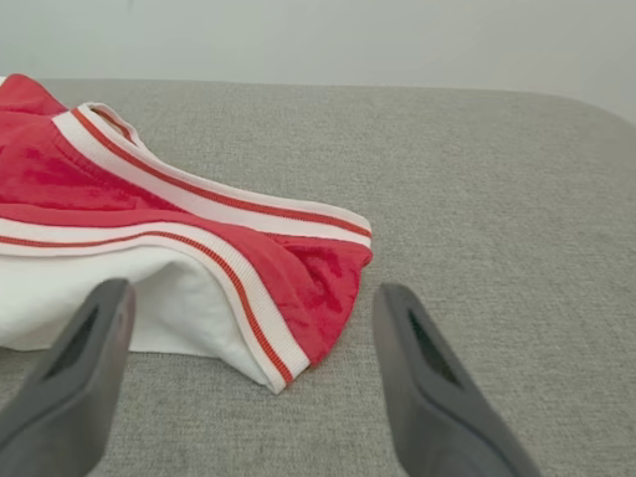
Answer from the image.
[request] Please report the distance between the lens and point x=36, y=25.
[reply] Approximately 65.3 centimeters.
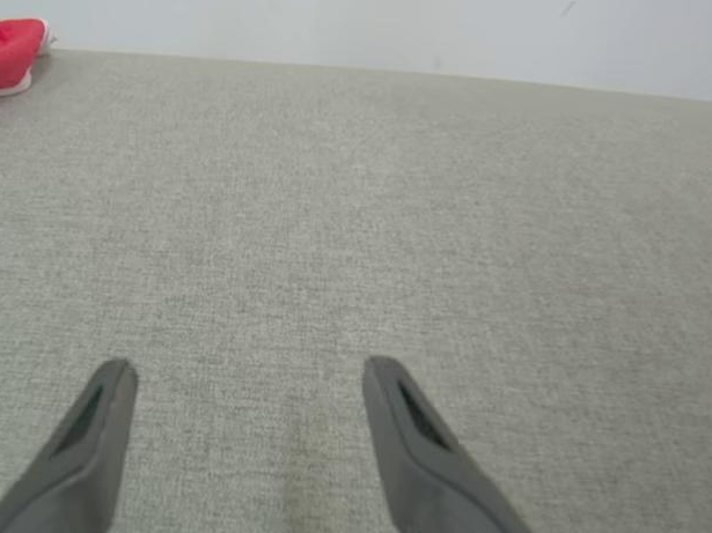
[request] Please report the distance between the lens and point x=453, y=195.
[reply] Approximately 25.6 centimeters.
